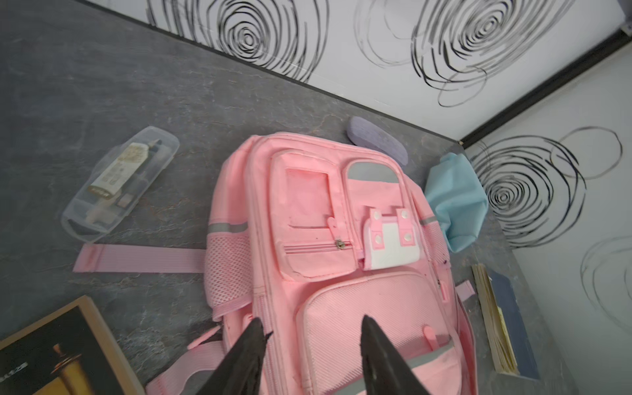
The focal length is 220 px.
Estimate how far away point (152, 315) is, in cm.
21.6
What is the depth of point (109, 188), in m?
0.23
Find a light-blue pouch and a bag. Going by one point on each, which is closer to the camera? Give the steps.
Light-blue pouch: at (455, 194), depth ≈ 47.6 cm
Bag: at (326, 243), depth ≈ 27.4 cm
Depths: 27.4 < 47.6
Closer: bag
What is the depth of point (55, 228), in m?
0.21
